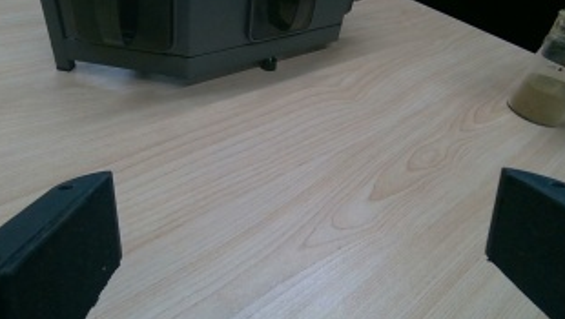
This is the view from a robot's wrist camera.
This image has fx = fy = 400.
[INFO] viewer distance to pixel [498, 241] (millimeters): 97
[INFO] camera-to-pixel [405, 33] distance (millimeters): 632
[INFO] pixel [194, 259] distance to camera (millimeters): 245
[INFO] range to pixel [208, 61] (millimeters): 393
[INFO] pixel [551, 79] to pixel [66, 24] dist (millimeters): 490
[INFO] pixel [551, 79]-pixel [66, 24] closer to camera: pixel [66, 24]
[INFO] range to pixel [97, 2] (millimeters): 305
